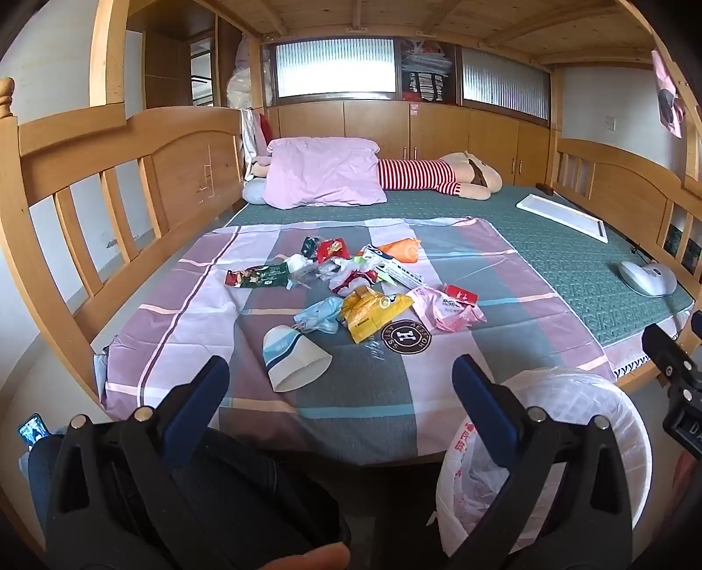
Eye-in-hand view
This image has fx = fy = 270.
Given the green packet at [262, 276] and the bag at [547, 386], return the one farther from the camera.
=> the green packet
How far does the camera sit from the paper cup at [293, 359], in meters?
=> 0.35 m
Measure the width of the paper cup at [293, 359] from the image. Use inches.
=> 3 in
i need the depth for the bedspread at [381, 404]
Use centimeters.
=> 32 cm
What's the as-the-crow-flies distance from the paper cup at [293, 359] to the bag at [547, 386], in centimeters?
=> 34 cm
